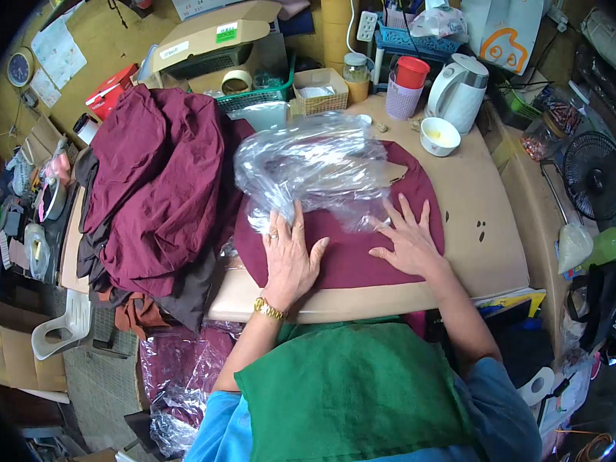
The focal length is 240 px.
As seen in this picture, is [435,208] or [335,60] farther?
[335,60]

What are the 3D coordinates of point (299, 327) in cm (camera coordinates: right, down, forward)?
(-2.1, 21.3, 49.1)

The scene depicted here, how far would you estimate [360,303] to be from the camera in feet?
1.400

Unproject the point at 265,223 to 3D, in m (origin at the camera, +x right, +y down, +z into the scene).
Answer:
(-0.074, -0.013, 0.403)

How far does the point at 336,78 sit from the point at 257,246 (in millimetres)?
521

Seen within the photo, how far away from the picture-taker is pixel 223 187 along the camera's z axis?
44.3 cm

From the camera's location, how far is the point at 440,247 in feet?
1.344

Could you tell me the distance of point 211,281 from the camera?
0.412 metres

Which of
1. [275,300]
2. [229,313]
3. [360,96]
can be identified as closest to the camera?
[275,300]

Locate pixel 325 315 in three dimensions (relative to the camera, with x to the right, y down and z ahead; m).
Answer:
(0.032, 0.164, 0.441)

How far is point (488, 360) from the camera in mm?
236

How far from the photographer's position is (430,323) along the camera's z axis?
56.8 centimetres

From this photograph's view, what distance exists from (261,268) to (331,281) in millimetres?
128

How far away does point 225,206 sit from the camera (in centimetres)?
44.5

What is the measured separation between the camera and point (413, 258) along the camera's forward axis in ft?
1.281

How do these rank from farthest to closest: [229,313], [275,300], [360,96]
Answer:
1. [360,96]
2. [229,313]
3. [275,300]

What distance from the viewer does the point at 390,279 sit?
15.89 inches

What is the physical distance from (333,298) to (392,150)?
33.3cm

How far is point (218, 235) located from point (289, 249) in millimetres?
160

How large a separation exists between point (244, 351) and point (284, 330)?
0.514 ft

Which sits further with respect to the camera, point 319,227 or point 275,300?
point 319,227

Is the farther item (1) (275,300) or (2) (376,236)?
(2) (376,236)

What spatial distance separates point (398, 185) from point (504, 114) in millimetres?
605
